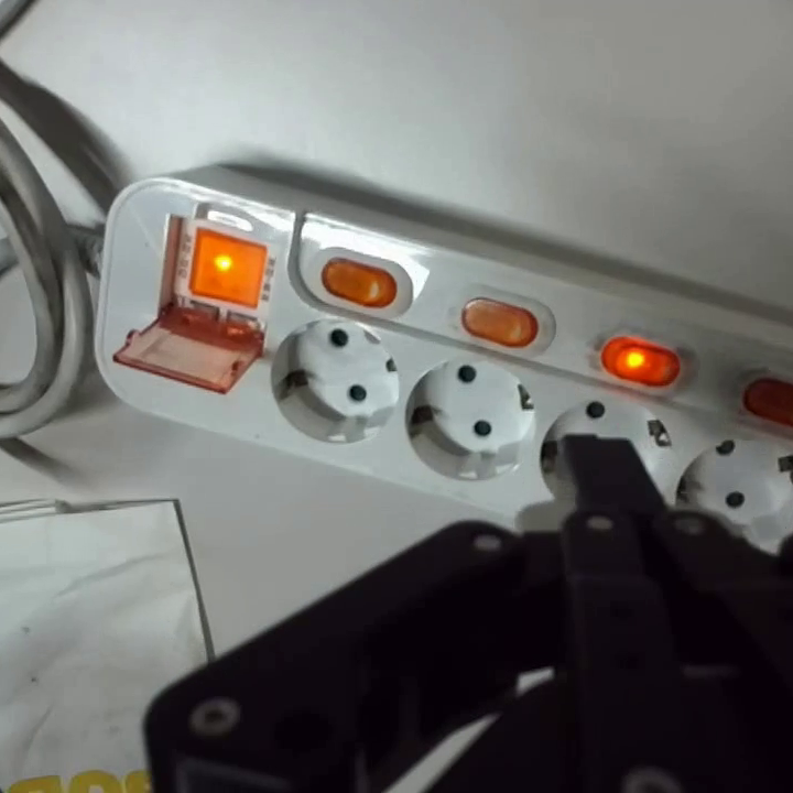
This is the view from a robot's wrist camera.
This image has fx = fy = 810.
The range from the camera to the square end switch is 9.4 inches.
The square end switch is approximately 0.9 inches in width.
